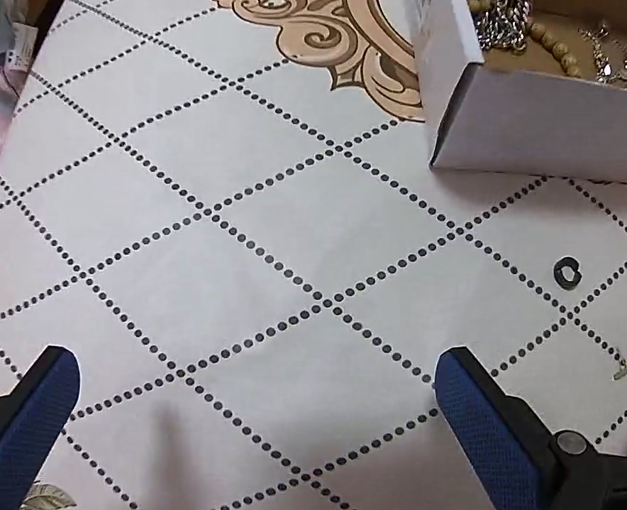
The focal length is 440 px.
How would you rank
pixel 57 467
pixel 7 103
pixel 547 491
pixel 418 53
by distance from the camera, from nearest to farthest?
pixel 547 491 < pixel 57 467 < pixel 418 53 < pixel 7 103

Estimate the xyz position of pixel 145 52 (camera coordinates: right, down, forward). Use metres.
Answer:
(-0.090, -0.112, 0.209)

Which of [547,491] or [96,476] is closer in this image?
[547,491]

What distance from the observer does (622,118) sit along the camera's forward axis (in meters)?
0.132

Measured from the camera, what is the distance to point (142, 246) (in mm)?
177

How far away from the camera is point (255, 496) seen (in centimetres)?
14.9

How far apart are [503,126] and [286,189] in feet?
0.305

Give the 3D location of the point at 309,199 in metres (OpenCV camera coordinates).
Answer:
(-0.002, -0.023, 0.182)

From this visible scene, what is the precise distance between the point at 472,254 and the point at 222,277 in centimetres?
10.4

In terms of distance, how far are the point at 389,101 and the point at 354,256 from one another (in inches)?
3.09

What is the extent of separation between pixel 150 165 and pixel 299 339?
103 millimetres

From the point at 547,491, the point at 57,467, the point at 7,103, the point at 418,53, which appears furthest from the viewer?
the point at 7,103

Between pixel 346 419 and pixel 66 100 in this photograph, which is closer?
pixel 346 419

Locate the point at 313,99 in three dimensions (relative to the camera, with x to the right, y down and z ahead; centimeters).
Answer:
(0.1, -7.3, 19.7)

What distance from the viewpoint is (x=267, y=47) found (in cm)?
20.7

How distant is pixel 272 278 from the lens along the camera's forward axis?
17.3 cm

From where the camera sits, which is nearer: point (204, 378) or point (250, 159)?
point (204, 378)

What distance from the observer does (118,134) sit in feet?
0.633

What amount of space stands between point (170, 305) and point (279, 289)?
45mm

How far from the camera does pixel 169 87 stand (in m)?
0.201

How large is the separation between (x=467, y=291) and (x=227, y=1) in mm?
201

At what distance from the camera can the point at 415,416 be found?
0.515 ft

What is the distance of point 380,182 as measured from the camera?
0.184 meters
